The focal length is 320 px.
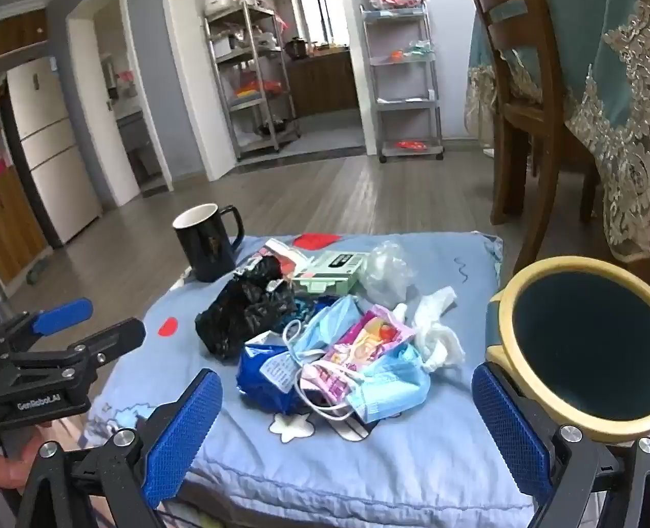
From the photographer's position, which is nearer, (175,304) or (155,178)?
(175,304)

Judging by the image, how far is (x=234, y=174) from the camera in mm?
2129

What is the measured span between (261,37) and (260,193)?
4.878 ft

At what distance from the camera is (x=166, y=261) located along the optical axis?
1227mm

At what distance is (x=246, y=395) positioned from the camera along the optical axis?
0.311 metres

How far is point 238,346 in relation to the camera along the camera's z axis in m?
0.349

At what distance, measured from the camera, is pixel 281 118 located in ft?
8.757

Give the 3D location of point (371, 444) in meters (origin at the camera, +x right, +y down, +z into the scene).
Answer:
(0.039, 0.157, 0.241)

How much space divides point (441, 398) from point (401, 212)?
3.024ft

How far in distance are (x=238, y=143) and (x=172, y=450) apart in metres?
2.646

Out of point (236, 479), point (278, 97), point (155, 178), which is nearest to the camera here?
point (236, 479)

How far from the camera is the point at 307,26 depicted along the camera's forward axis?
329.2 cm

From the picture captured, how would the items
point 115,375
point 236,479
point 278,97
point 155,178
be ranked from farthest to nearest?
1. point 155,178
2. point 278,97
3. point 115,375
4. point 236,479

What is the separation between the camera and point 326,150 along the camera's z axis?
2060mm

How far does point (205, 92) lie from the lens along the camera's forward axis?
194.0cm

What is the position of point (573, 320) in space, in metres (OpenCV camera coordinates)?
(0.357, 0.078, 0.345)

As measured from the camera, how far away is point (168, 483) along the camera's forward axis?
0.065m

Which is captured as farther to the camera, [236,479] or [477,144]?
[477,144]

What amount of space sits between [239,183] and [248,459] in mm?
1850

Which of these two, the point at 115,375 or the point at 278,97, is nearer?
the point at 115,375

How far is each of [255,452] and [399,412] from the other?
0.139 meters

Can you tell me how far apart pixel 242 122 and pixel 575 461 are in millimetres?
2835

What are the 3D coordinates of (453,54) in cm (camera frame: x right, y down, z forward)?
(65.6, -114.6, 131.7)
